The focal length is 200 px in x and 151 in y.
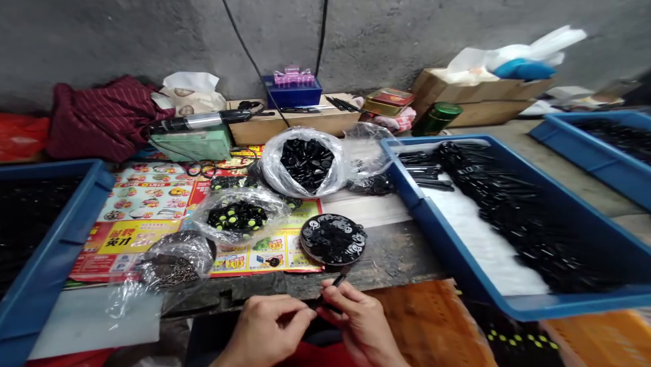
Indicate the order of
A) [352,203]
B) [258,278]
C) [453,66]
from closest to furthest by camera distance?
[258,278] → [352,203] → [453,66]

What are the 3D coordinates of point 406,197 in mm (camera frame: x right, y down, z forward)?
(166, 38, 449)

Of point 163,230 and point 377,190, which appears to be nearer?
point 163,230

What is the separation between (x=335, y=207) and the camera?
1.431ft

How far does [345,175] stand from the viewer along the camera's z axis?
16.90 inches

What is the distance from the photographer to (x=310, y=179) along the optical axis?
400 mm

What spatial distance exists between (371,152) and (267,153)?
219 mm

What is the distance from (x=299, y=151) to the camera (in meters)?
0.416

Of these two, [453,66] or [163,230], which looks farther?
[453,66]

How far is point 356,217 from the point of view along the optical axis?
42.1cm

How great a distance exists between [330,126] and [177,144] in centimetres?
38.6

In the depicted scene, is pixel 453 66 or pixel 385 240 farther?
pixel 453 66

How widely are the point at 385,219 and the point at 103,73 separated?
0.758 meters

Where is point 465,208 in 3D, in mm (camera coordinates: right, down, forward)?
(296, 70, 484)

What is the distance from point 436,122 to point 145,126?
0.728 meters

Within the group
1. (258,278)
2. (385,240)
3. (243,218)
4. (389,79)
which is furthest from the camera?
(389,79)

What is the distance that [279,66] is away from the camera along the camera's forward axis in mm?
461

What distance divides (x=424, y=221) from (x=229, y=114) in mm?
496

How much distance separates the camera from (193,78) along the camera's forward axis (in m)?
0.387

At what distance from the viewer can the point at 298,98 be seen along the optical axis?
48.7 cm

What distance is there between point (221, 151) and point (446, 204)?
0.541 metres

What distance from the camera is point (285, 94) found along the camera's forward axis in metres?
0.477

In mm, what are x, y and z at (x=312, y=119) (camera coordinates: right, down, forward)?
(-34, -220, 505)
